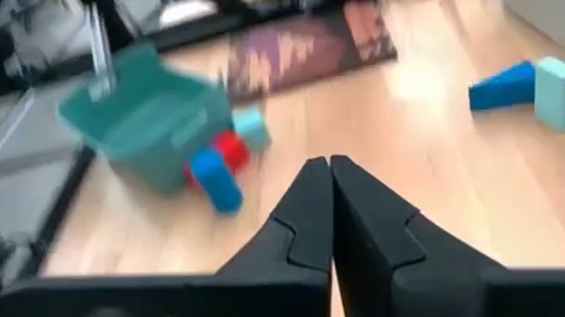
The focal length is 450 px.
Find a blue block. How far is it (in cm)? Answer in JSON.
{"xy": [504, 90], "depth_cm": 40.8}
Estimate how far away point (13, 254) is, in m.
0.454
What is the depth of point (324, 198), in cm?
8.0
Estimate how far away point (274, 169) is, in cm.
45.3
